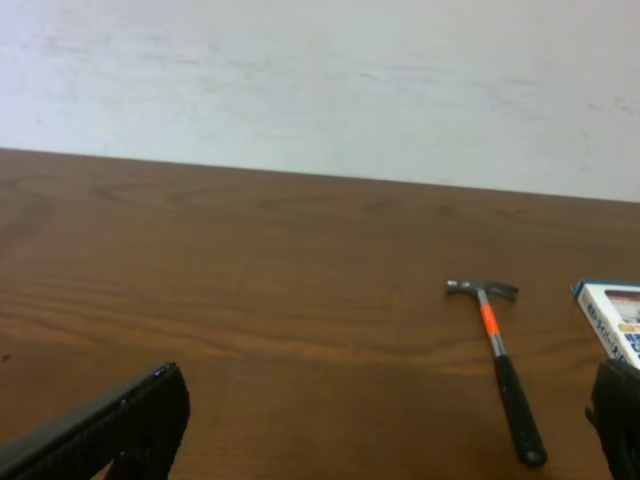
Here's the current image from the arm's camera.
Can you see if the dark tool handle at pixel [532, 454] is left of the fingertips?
no
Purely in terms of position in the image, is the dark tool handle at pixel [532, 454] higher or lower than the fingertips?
lower
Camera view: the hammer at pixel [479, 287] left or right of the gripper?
right
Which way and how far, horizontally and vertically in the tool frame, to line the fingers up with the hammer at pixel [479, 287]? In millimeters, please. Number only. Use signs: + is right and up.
(90, -140)
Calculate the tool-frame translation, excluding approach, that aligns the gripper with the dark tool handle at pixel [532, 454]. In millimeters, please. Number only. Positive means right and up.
(92, -158)
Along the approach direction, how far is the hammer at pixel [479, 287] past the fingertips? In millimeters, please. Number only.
281
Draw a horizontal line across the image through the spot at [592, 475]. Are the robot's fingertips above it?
yes
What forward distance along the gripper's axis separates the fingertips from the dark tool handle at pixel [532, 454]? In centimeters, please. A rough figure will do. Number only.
11
